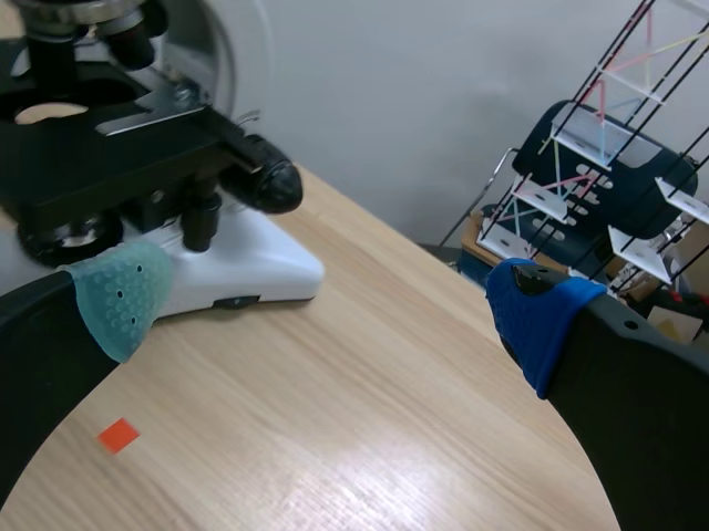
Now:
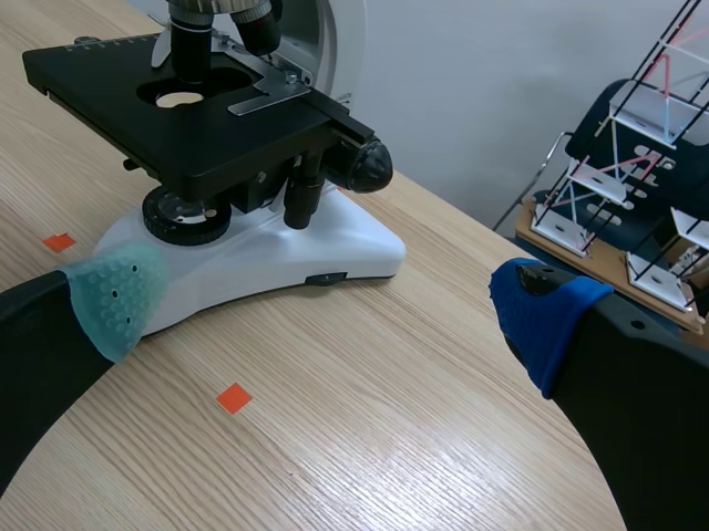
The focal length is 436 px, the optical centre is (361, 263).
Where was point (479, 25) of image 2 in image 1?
[430, 39]
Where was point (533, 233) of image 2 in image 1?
[478, 248]
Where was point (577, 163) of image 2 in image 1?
[521, 179]
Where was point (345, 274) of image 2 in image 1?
[257, 298]
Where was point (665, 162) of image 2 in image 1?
[605, 180]
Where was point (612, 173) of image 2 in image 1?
[554, 190]
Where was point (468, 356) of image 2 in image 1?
[384, 384]
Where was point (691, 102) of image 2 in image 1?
[626, 126]
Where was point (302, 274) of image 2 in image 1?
[210, 298]
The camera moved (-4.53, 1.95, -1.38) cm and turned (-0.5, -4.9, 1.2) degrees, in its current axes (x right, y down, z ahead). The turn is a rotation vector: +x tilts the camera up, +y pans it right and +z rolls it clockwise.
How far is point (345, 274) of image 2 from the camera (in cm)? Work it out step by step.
In image 1: (257, 298)
Lens distortion: small
With the camera's turn undone = (257, 298) rotated by (0.5, 4.9, -1.2) degrees = (296, 295)
Disparity in x = 296 − 345 = -49 px
Pixels from centre = 296 − 361 = -65 px
Depth = (focal length × move right − pixels from centre × move ahead) / disparity = (436 × (-4.53) − (-65) × (-1.38)) / (-49) = (-1975.08 − 89.7) / (-49) = -2064.78 / (-49) = 42.1 cm
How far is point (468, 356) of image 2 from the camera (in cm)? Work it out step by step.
In image 1: (384, 384)
Lens distortion: small
With the camera's turn undone = (384, 384) rotated by (0.5, 4.9, -1.2) degrees = (424, 380)
Disparity in x = 424 − 468 = -44 px
Pixels from centre = 424 − 361 = 63 px
Depth = (focal length × move right − pixels from centre × move ahead) / disparity = (436 × (-4.53) − 63 × (-1.38)) / (-44) = (-1975.08 − (-86.94)) / (-44) = -1888.14 / (-44) = 42.9 cm
